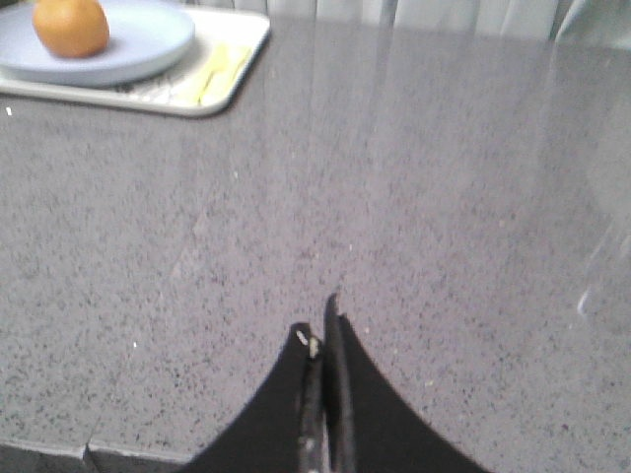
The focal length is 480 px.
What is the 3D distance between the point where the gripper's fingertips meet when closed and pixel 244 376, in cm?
15.6

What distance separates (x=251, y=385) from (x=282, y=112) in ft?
1.005

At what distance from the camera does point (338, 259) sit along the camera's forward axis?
1.091ft

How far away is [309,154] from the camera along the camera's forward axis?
0.434 m

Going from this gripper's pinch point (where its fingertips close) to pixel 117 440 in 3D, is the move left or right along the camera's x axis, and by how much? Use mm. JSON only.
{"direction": "left", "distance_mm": 95}

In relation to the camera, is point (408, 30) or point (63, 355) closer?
point (63, 355)

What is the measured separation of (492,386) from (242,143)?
0.288 meters

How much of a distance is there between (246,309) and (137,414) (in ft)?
0.269

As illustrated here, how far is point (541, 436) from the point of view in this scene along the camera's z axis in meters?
0.244

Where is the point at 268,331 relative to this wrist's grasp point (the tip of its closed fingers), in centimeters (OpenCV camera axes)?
(-2.8, 3.0, 16.7)

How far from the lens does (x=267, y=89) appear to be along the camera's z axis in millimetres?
529

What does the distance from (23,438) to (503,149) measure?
1.394 feet

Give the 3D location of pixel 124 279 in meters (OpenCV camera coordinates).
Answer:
(-0.119, 0.034, 0.308)

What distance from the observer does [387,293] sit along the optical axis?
0.311 m

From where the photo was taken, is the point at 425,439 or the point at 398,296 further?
the point at 398,296

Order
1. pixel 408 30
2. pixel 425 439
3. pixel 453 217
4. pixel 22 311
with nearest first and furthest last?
pixel 425 439 < pixel 22 311 < pixel 453 217 < pixel 408 30

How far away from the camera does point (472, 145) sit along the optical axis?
46.1 centimetres

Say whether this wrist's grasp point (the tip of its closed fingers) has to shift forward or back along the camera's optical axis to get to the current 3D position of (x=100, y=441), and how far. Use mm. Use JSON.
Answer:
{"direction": "forward", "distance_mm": 113}

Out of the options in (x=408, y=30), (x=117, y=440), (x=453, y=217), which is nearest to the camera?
(x=117, y=440)

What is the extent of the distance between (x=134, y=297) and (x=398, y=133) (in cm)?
29.1

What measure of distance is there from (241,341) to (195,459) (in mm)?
216

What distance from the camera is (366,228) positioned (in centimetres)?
36.0

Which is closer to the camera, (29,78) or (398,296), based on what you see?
(398,296)

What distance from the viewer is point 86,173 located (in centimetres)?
39.1

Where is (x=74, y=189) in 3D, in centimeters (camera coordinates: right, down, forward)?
(-18.2, -2.7, 37.5)

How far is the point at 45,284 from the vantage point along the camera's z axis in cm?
30.1

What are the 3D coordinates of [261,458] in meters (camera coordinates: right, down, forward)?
(-0.007, 0.031, 0.064)
